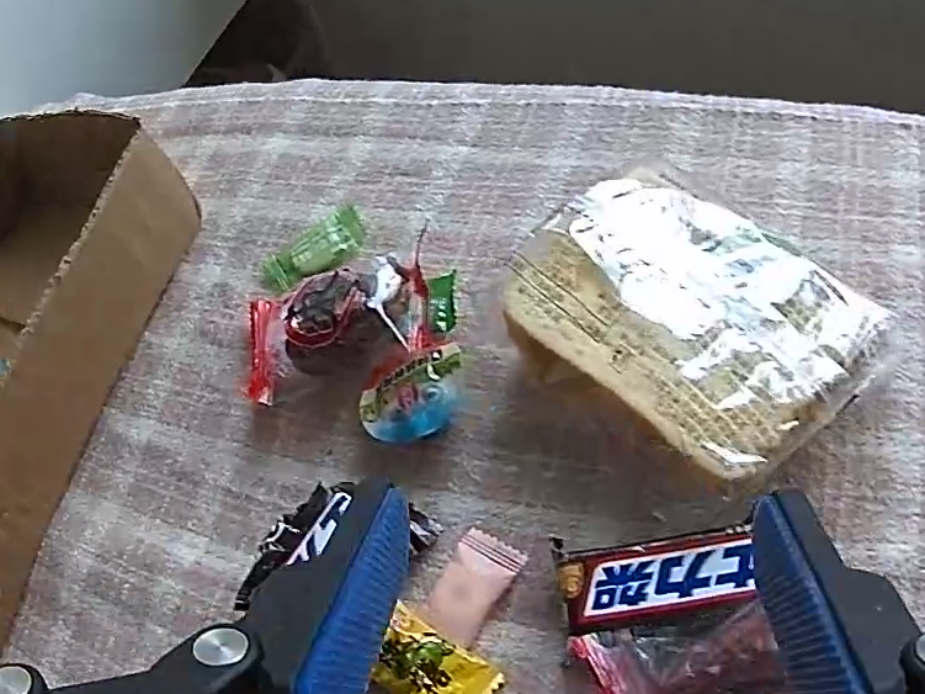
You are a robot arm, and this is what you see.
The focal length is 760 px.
depth to the wrapped cake at (691, 332) (cm)	22.0
the red packet at (691, 682) depth value (cm)	17.6
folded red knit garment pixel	Not in frame
pink candy (x, y)	(477, 578)
